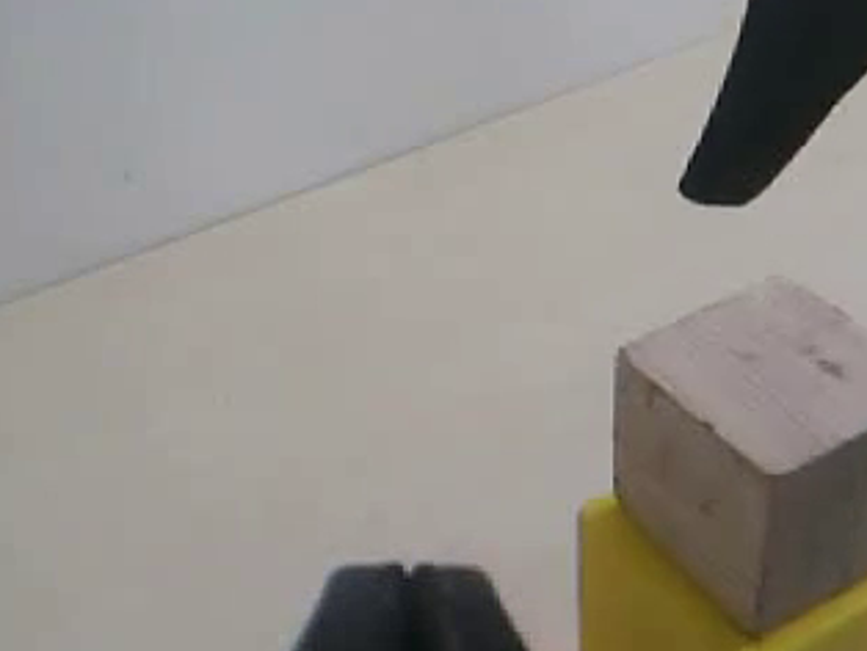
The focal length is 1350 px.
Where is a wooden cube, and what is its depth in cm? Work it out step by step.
Pixel: (771, 470)
Opposite edges: (700, 314), (851, 580)
Apparent size = sqrt((851 - 700)**2 + (580 - 314)**2) = 306 px
Actual size ~ 6.7 cm
Depth = focal length * actual size / apparent size = 1350 * 6.7 / 306 = 29.6 cm
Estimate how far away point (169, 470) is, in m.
0.565
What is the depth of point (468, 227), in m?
0.688
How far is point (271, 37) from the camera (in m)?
0.672
